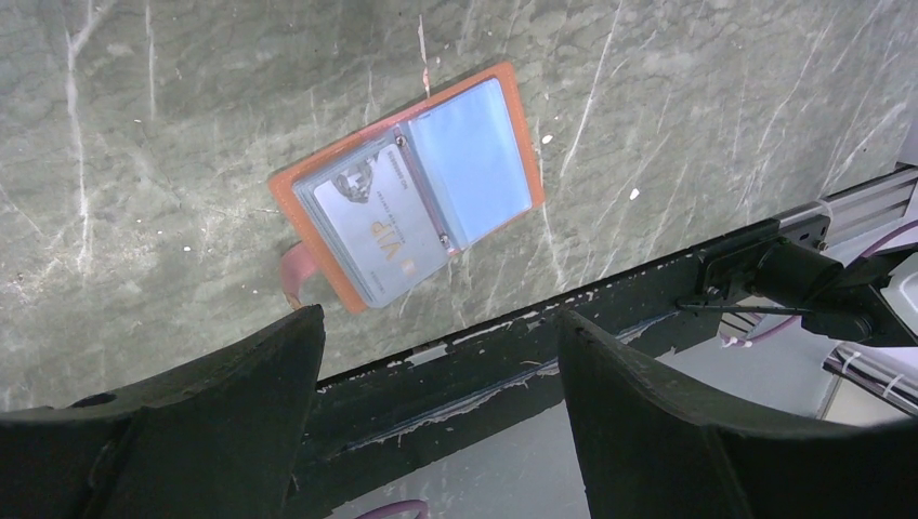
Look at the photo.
### Seen in this image, does the silver card lie left or right of the gripper?
left

### If the robot moves its gripper to the right, does the gripper move away from the card holder at column 419, row 184?
yes

